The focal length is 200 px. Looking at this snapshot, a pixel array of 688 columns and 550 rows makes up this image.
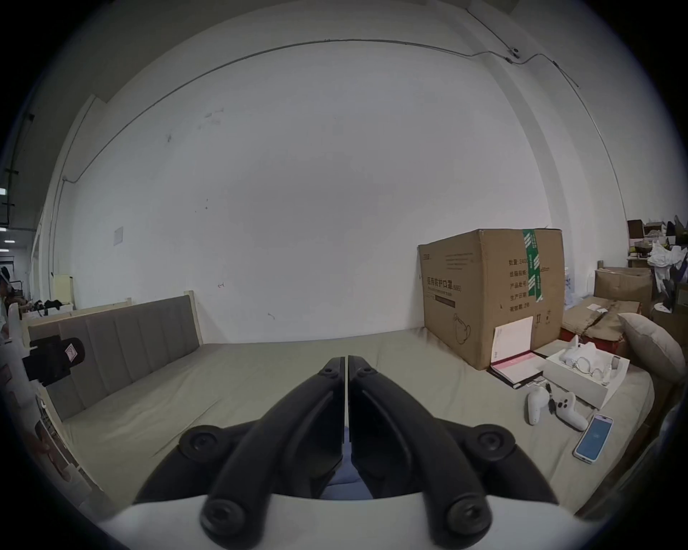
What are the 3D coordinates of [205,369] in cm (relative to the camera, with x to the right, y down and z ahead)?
(-67.0, 45.5, 76.8)

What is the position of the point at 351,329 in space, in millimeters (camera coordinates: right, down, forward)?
(44, 326, 1183)

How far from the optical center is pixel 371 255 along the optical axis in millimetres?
1169

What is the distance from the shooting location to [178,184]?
3.755 ft

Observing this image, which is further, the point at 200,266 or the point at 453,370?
the point at 200,266

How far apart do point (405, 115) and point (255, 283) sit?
1.55m

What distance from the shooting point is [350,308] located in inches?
46.44

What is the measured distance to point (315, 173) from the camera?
1151 mm

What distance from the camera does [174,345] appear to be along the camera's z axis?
881mm

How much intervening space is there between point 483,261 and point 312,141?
1210 mm

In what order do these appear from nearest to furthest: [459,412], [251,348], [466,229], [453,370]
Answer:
[459,412]
[453,370]
[251,348]
[466,229]

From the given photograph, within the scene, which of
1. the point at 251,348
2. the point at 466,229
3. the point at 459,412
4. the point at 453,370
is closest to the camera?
the point at 459,412

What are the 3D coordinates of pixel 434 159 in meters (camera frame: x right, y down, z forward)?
(0.611, -0.779, 1.140)

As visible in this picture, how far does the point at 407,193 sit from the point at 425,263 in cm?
44.6

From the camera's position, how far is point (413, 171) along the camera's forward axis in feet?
3.76

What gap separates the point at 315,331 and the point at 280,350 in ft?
0.80

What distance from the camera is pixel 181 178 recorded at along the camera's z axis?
114.3 centimetres

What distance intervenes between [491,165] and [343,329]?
1611 millimetres

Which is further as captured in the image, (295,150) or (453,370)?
(295,150)

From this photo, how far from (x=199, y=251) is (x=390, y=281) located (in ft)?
4.21

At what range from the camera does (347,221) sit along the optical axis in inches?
45.75

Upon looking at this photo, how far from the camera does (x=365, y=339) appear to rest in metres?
1.09
